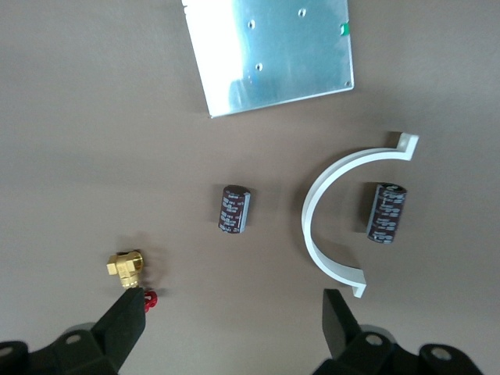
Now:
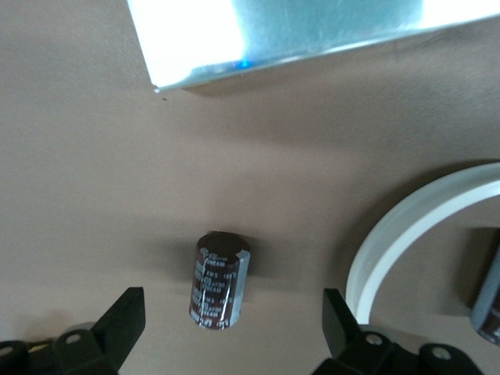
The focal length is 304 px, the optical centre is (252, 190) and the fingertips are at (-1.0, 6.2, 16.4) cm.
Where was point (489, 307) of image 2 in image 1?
[371, 222]
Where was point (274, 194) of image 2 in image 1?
[262, 164]
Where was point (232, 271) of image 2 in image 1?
[241, 201]
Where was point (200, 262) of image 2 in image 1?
[225, 197]
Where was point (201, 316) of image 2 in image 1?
[225, 226]
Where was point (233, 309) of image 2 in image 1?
[242, 223]
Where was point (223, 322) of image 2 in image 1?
[236, 229]
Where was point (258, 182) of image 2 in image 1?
[254, 159]
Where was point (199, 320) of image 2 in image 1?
[224, 229]
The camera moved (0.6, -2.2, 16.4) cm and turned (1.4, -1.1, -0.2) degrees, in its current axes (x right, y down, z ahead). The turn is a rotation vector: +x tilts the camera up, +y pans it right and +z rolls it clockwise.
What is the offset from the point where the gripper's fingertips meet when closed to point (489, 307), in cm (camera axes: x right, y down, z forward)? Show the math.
Match in image 1: (371, 222)
Lens distortion: small
Corrected for the turn = (371, 222) rotated by (-1.4, 1.1, 0.2) degrees = (378, 230)
Shift in x = 378 - 489 = -111 px
Pixels from centre = 378 - 252 = 126 px
Depth = (focal length × move right - pixels from centre × move ahead) / shift = (304 × 0.6 - 126 × 16.4) / (-111) = (182.4 - 2066.4) / (-111) = -1884 / (-111) = 17.0 cm
Right of the camera ≈ 13.4 cm
Down from the camera ≈ 6.6 cm
Offset = (right, down, depth) - fingertips = (13.4, 6.6, 17.0) - (-1.0, 6.2, 16.4) = (14.4, 0.4, 0.6) cm
Is that point where the fingertips would close? no
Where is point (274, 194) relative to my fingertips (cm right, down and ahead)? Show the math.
Match in image 1: (262, 164)
Lens distortion: small, but the point shifts too little to triangulate reliably
Estimated depth ≈ 17.0 cm
Right of the camera = (x - centre x) × depth / focal length = (274 - 252) × 17.0 / 304 = 1.2 cm
Down from the camera = (y - centre y) × depth / focal length = (194 - 190) × 17.0 / 304 = 0.2 cm
Offset = (right, down, depth) - fingertips = (1.2, 0.2, 17.0) - (-1.0, 6.2, 16.4) = (2.2, -6.0, 0.6) cm
Is that point where the fingertips would close? no
